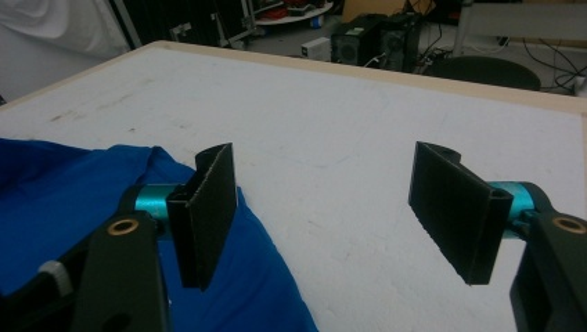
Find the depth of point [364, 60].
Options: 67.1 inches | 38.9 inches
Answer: 67.1 inches
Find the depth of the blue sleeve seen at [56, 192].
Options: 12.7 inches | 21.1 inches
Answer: 12.7 inches
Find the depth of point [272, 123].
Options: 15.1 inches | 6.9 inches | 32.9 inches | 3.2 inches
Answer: 15.1 inches
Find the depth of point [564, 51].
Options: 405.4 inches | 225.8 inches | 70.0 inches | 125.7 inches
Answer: 70.0 inches
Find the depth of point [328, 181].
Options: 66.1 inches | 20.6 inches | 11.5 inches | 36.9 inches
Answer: 11.5 inches
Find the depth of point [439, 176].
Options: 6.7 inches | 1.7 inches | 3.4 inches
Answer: 3.4 inches
